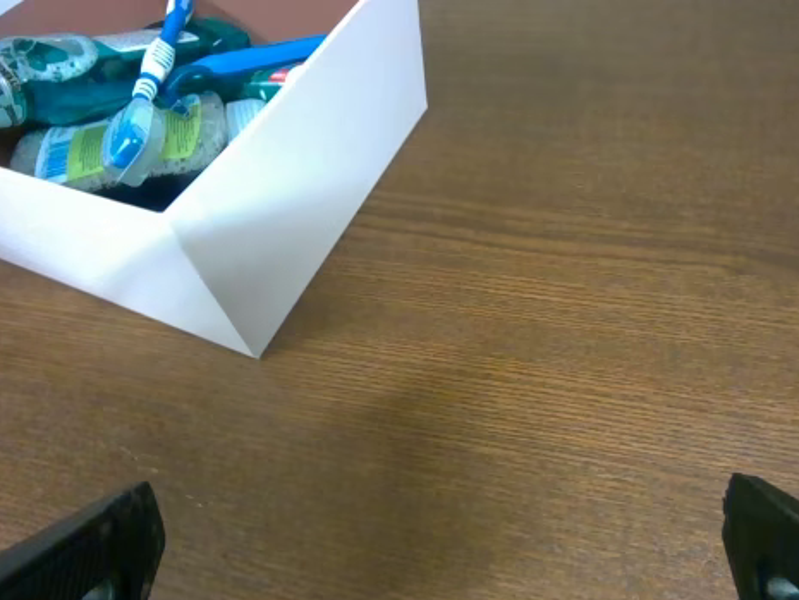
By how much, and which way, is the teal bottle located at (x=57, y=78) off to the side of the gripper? left 17.5 cm
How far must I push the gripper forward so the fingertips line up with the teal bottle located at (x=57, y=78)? 20.6 cm
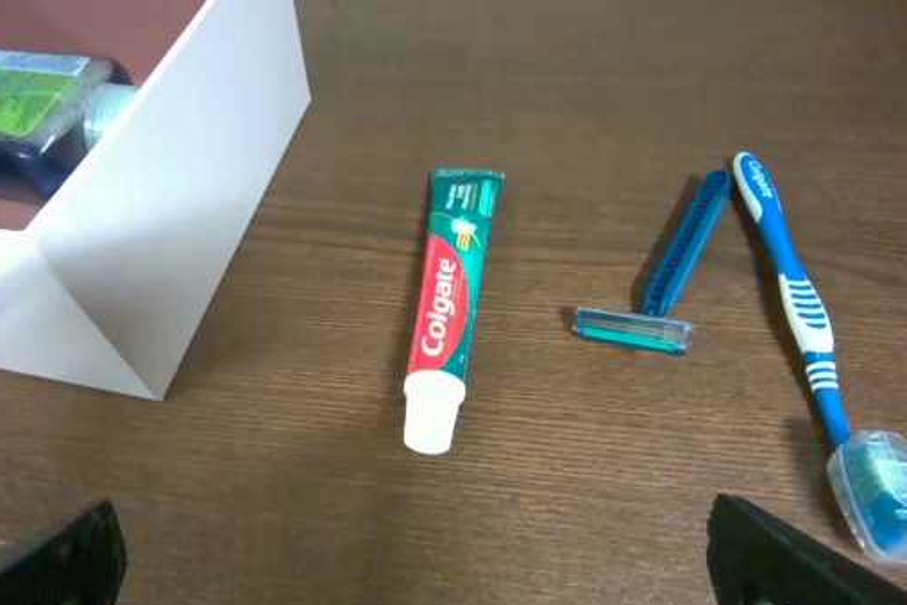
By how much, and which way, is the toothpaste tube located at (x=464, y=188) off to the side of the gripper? right 2.7 cm
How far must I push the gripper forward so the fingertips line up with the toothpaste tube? 18.8 cm
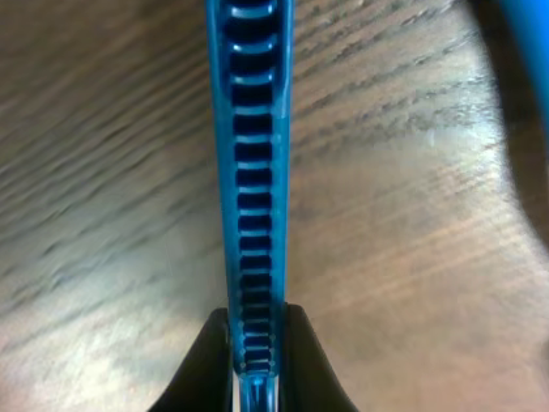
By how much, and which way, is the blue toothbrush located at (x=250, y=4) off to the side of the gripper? right 0.1 cm
